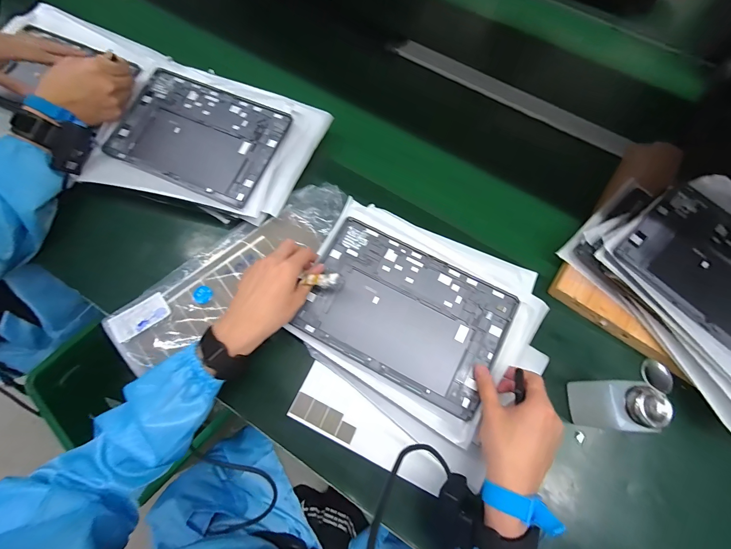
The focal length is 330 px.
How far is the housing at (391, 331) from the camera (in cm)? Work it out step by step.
Edges: (322, 258), (502, 346)
Actual size ≈ 26.0 cm
Apparent size = sqrt((502 - 322)^2 + (346 - 258)^2) = 200 px
Depth = focal length * actual size / apparent size = 330 * 26.0 / 200 = 42.9 cm
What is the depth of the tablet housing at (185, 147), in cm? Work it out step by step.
Edges: (129, 108), (268, 164)
Actual size ≈ 23.3 cm
Apparent size = sqrt((268 - 129)^2 + (164 - 108)^2) = 150 px
Depth = focal length * actual size / apparent size = 330 * 23.3 / 150 = 51.3 cm
